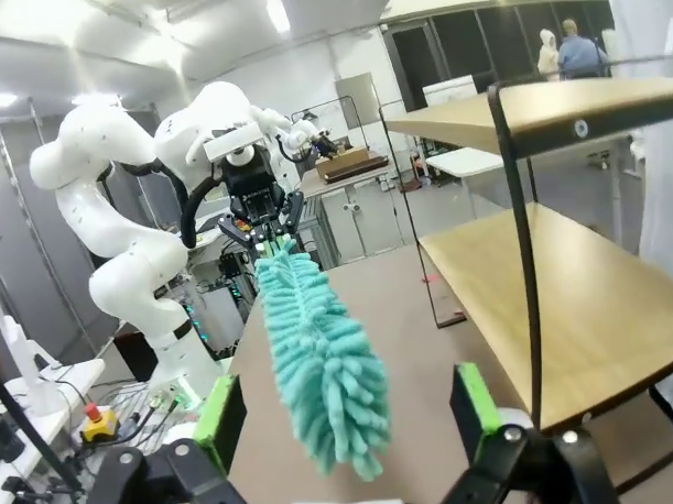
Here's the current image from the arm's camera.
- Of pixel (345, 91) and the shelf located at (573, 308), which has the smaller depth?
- The shelf located at (573, 308)
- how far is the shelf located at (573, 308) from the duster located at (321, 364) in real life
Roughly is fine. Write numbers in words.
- Two hundred thirty-five millimetres
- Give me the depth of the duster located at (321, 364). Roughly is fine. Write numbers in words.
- Two hundred twenty-four millimetres
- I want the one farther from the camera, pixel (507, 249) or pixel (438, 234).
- Pixel (438, 234)
